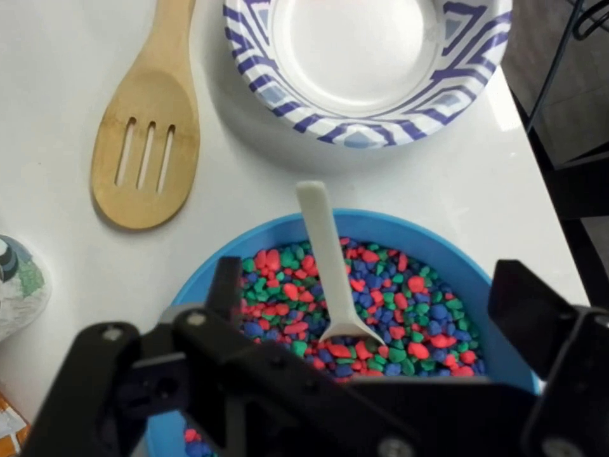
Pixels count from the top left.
The range from the camera to the cereal at (415, 304) is 23.2 cm.
A straight line from the spot at (253, 211) to the cereal at (415, 304) would be 10.5 cm long.
The distance of the spot at (474, 362) from the spot at (299, 374) is about 17.2 cm.
The spot at (253, 211) and the spot at (299, 374) differ in depth, and the closer of them is the spot at (299, 374).
The spot at (387, 275) sits 22.9 cm from the camera.
Of the pair the spot at (174, 330) and the spot at (474, 362), the one farther out is the spot at (474, 362).
Along the camera's viewing axis, the spot at (411, 134) is 24.4 cm out.
From the lens, the spot at (149, 271) is about 26.9 cm away.
